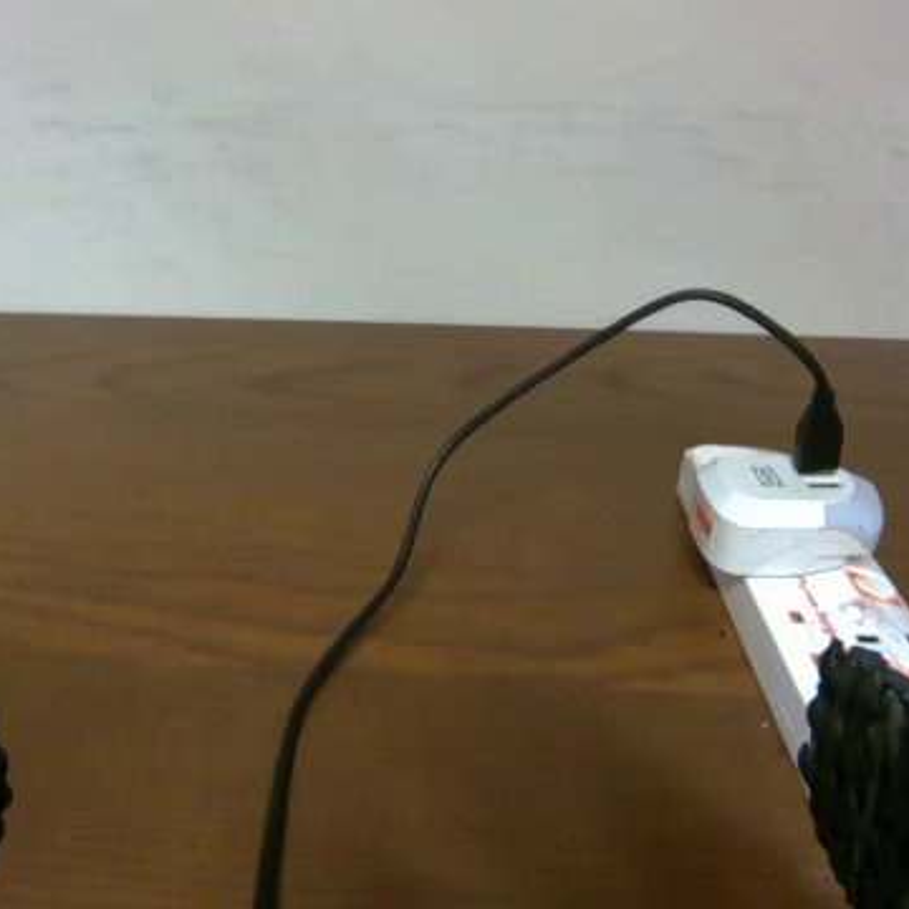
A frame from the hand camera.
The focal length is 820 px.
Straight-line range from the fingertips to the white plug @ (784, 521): 26.8cm.
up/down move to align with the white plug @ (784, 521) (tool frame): 8.4cm down.
